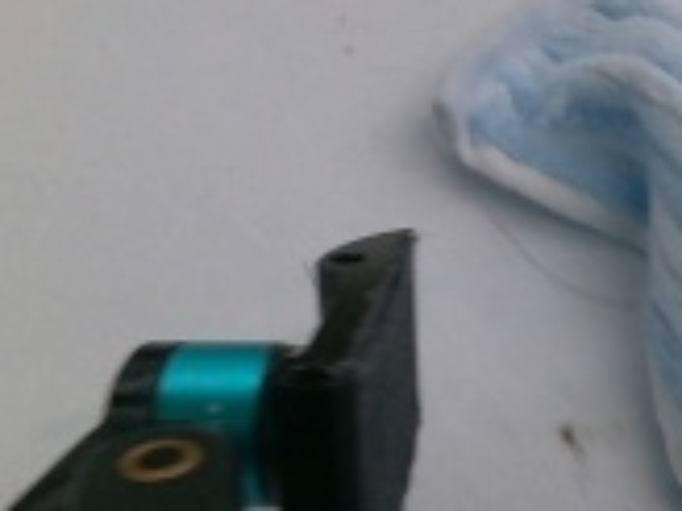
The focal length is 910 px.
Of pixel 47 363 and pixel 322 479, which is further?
pixel 47 363

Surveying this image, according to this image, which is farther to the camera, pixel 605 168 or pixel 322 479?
pixel 605 168

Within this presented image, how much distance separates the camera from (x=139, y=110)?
0.201 meters

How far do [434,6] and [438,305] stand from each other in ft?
0.330

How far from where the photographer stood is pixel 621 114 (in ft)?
0.635

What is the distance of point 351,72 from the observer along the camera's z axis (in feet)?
0.715

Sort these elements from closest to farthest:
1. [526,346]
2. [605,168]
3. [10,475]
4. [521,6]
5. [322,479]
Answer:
[322,479] < [10,475] < [526,346] < [605,168] < [521,6]

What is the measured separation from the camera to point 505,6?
246mm

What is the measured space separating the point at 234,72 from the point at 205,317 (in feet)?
0.226

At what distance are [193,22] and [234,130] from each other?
0.124 feet

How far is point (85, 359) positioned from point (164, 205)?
0.037 metres

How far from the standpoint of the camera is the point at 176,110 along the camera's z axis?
0.664 ft

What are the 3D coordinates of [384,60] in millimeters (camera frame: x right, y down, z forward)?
(11, -48, 223)

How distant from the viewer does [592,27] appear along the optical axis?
8.92 inches

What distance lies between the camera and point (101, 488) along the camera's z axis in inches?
2.69

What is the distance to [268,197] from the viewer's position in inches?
7.43

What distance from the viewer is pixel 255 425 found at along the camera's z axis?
0.079 m

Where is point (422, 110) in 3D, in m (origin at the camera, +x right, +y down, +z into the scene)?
(0.020, -0.034, 0.213)

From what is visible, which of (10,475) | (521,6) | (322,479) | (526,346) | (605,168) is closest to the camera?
(322,479)

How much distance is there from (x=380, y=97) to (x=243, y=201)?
1.83 inches

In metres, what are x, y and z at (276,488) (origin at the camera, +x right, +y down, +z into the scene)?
(-0.005, 0.020, 0.079)

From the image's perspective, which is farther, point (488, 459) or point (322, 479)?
point (488, 459)
